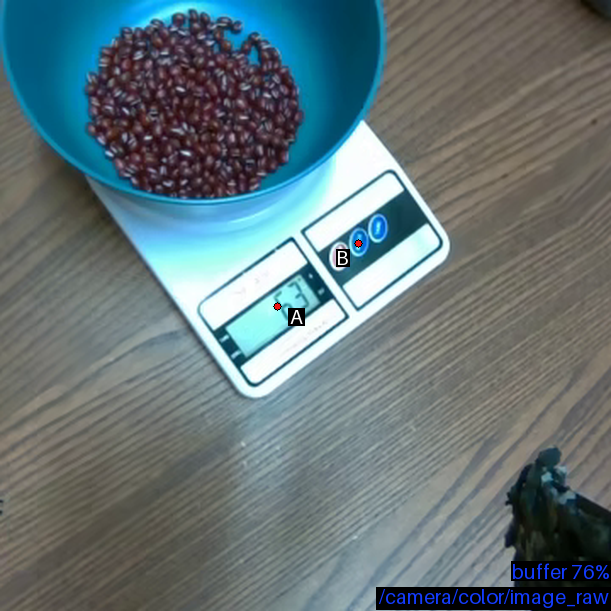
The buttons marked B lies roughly two hundred thirty-seven millimetres from the fingertips.
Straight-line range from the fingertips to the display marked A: two hundred thirteen millimetres.
